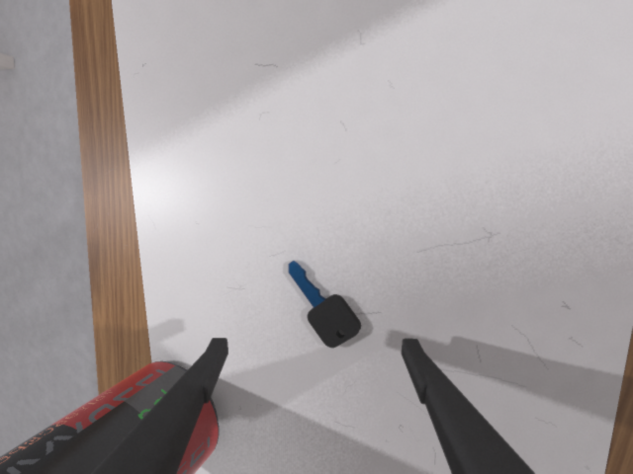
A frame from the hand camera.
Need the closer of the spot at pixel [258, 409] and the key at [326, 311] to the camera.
key at [326, 311]
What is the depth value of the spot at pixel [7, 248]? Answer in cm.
192.3
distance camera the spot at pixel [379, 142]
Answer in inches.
4.9
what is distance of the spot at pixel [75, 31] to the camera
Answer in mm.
175
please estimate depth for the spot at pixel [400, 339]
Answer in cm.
13.5
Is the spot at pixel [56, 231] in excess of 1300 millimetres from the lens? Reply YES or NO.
YES.
